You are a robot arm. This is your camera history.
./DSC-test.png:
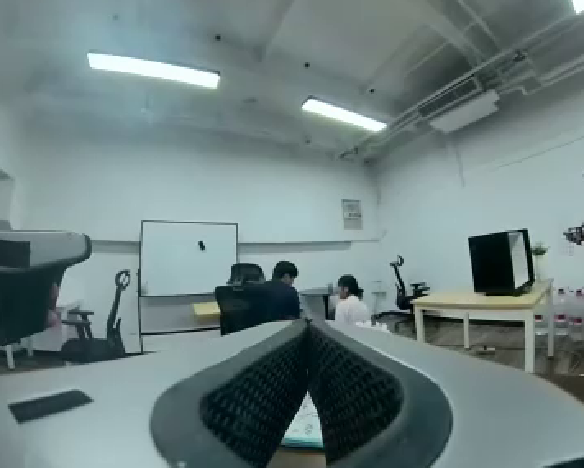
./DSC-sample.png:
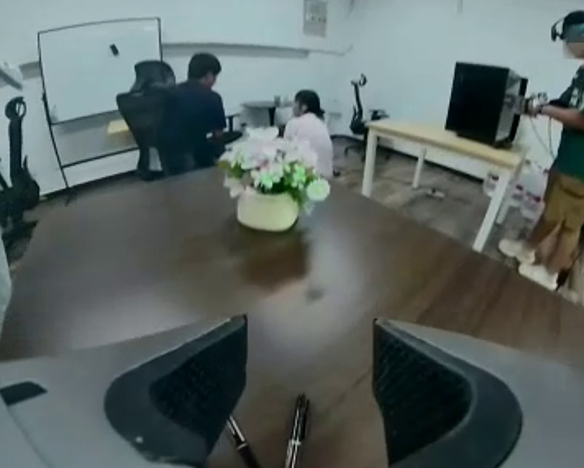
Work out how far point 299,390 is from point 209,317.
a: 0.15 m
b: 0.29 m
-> a
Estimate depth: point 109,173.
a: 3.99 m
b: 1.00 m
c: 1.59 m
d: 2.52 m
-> d
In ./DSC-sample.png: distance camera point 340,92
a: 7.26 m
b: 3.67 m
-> b
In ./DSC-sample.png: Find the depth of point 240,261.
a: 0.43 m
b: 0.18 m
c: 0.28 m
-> a
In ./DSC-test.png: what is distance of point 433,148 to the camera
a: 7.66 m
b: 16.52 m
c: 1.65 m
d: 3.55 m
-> d
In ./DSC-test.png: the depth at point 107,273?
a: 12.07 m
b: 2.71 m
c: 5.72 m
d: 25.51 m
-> b
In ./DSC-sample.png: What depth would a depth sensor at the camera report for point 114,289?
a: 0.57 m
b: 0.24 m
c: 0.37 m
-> c
